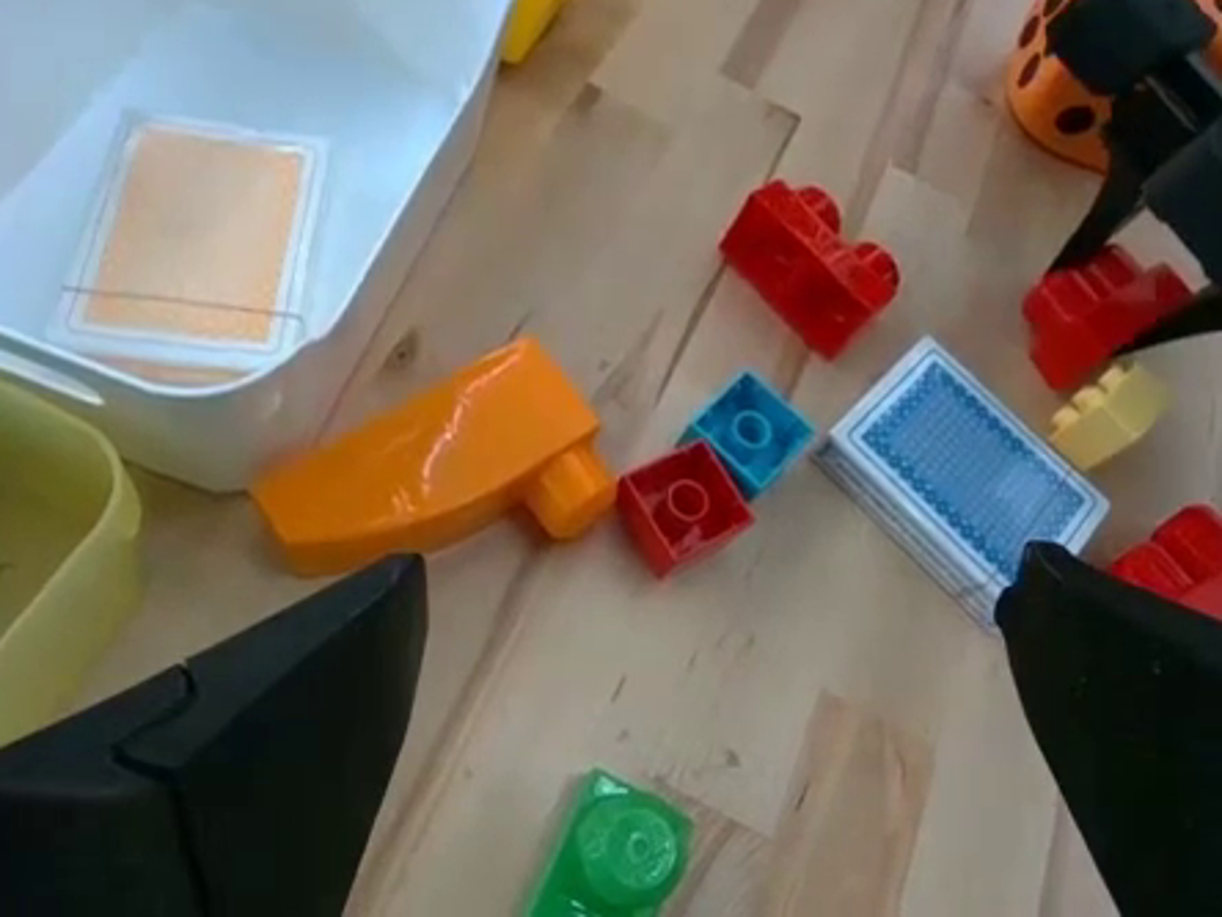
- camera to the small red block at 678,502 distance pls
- About 28.6cm.
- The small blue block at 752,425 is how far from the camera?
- About 29.9cm.
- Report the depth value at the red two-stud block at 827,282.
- About 32.4cm.
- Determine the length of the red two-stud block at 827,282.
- About 6.3cm.
